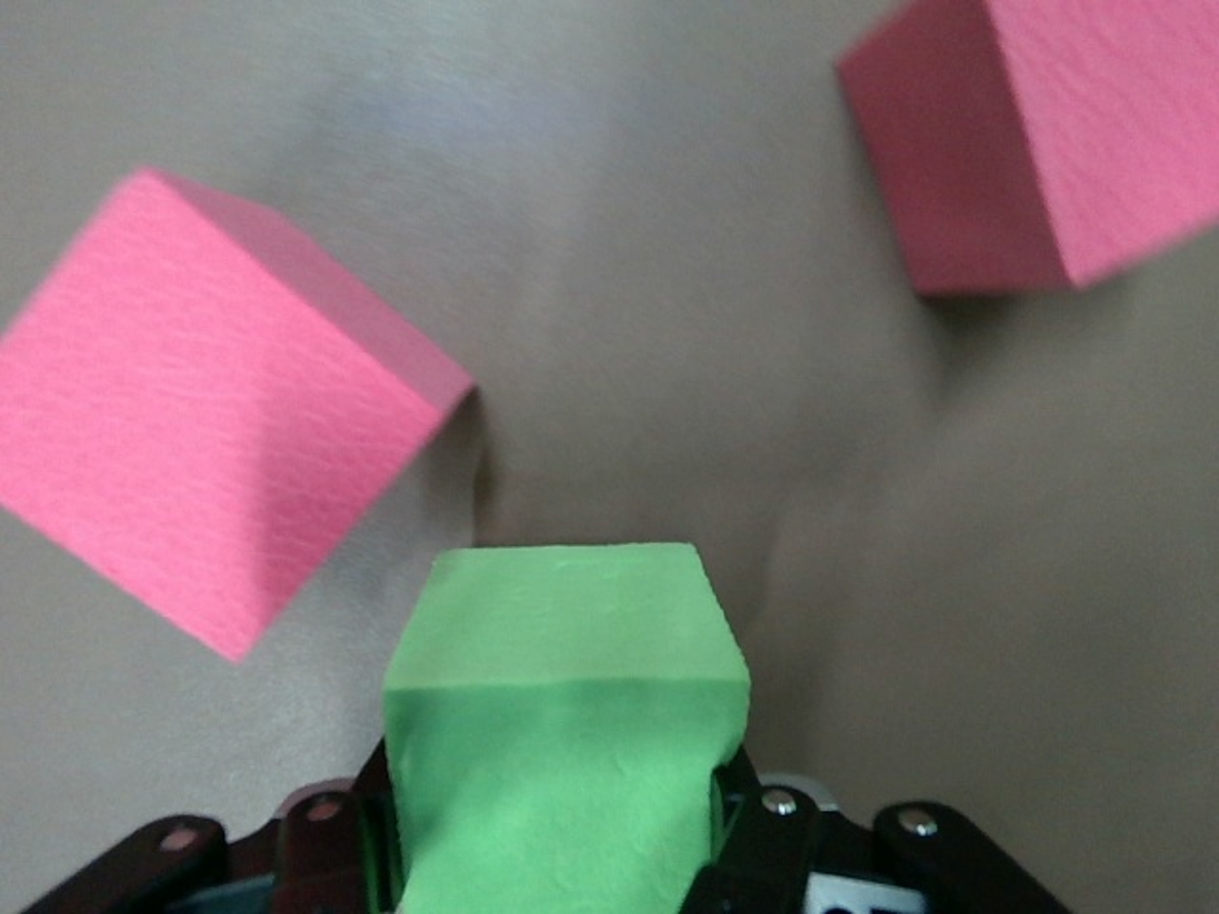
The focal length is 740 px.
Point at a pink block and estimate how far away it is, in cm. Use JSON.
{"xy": [214, 398], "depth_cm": 10.6}
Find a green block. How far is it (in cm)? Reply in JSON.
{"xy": [568, 680], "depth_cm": 11.2}
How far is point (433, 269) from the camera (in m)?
0.17
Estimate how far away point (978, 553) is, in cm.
20.3
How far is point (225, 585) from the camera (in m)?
0.11
